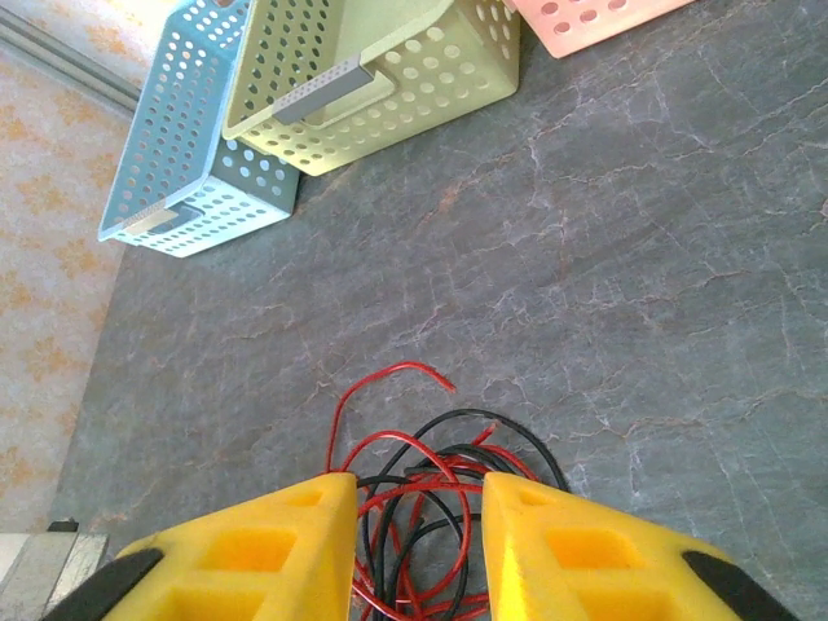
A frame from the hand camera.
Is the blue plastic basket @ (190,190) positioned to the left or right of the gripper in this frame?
Left for the blue plastic basket @ (190,190).

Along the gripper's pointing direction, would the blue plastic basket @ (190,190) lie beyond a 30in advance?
no

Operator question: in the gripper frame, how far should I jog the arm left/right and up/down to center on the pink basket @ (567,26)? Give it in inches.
Shift 3.1in right and 3.5in up.

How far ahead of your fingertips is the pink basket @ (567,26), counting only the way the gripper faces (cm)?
24.2cm forward.

